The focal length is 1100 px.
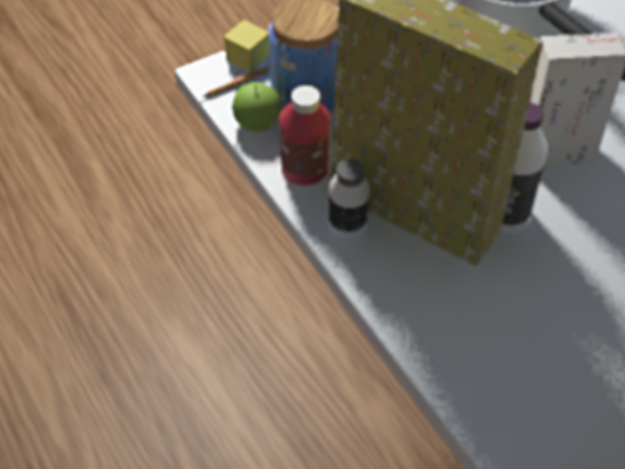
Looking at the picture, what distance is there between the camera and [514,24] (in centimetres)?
138.1

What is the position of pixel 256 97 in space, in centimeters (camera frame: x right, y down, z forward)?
(-6.6, -16.4, 130.3)

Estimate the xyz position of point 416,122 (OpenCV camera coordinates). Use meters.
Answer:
(0.106, -0.115, 1.114)

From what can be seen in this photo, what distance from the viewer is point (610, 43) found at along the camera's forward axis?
1196mm

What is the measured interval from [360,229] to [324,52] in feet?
0.70

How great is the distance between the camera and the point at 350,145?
3.944 ft

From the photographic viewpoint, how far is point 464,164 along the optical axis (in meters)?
1.11

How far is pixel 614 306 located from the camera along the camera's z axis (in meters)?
1.19

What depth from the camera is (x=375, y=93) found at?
1.12m

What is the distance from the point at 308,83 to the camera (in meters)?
1.30

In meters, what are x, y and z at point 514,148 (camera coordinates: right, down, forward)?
(0.206, -0.088, 1.120)

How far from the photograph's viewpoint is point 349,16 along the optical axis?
3.500 feet

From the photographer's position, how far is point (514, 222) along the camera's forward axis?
4.047 ft
